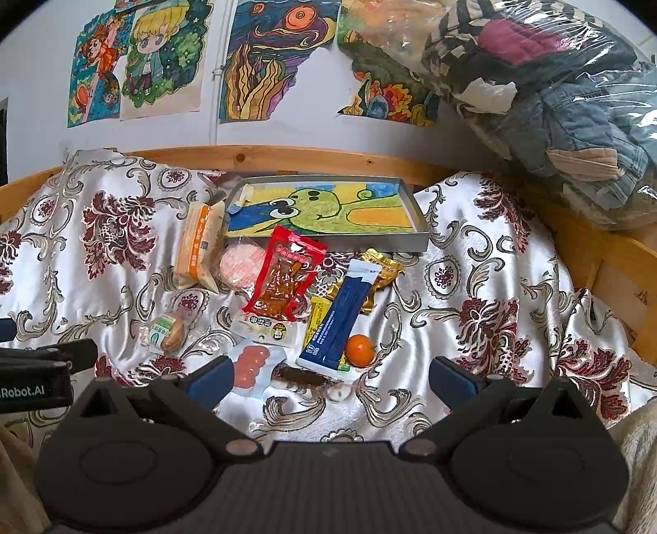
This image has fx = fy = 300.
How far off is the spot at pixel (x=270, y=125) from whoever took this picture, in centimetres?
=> Its depth is about 64.6 centimetres.
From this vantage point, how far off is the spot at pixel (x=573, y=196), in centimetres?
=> Close to 36.0 centimetres.
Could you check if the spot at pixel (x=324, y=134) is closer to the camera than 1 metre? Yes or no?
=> yes
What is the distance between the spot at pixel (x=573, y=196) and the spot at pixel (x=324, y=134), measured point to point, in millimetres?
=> 547 millimetres or so.
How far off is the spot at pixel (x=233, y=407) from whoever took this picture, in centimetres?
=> 25.6 centimetres, roughly.
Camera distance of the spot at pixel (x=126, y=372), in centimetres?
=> Close to 27.2 centimetres.
